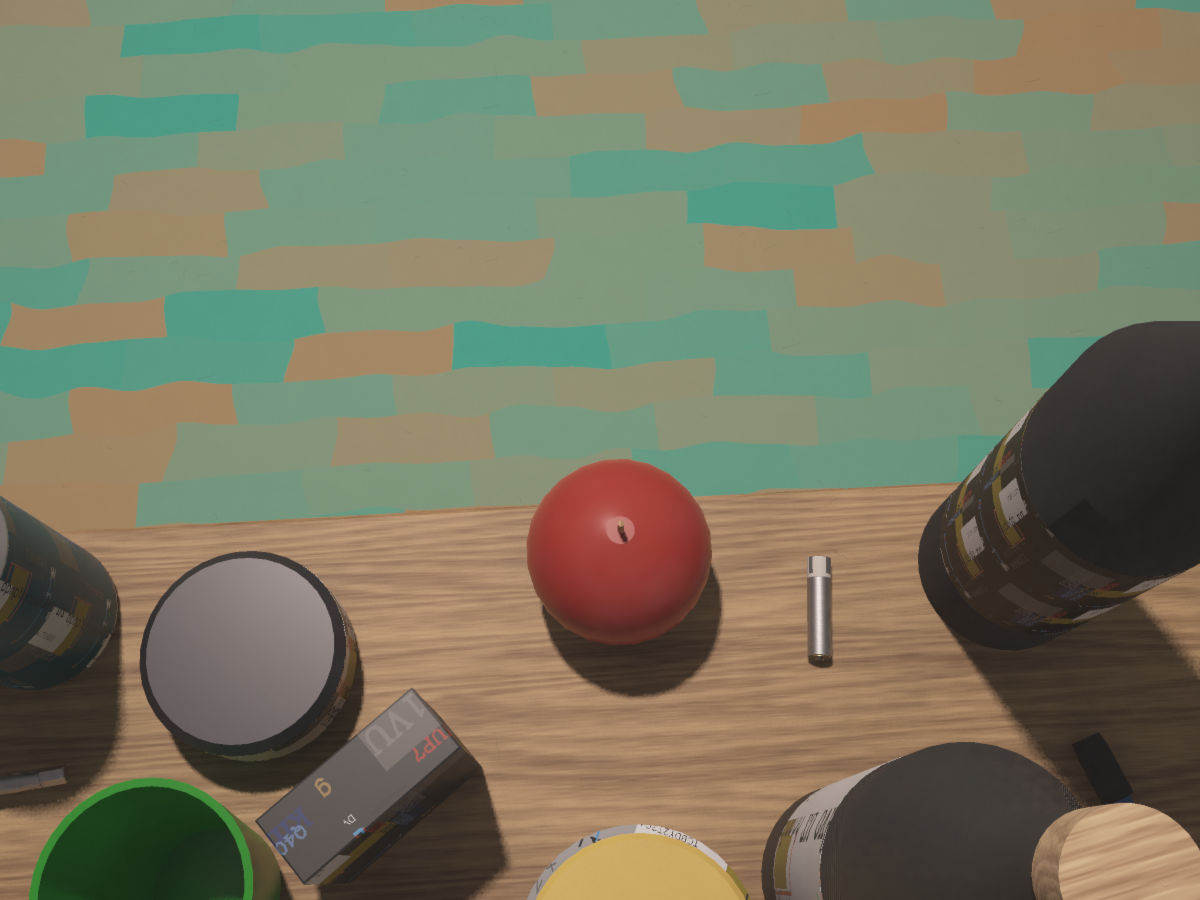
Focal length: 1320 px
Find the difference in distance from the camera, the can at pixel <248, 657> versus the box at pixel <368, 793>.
2.8 inches.
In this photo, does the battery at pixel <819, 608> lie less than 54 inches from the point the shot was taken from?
Yes.
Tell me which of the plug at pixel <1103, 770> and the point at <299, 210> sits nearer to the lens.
The plug at pixel <1103, 770>.
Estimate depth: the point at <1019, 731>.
22.3 inches.
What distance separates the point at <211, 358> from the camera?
54.2 inches.
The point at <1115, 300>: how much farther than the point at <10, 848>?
33.4 inches.
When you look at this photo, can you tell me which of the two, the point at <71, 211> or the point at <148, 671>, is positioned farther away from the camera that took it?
The point at <71, 211>.
